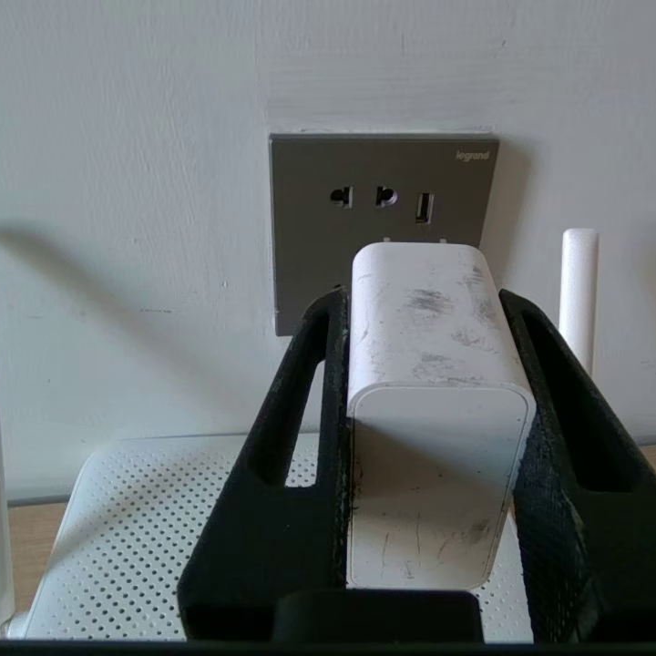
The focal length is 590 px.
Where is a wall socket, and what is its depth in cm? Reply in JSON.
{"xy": [364, 188], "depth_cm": 22.4}
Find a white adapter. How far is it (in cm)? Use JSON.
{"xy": [441, 406], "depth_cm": 9.5}
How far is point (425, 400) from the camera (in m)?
0.10
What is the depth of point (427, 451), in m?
0.10
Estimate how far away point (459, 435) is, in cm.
9.9
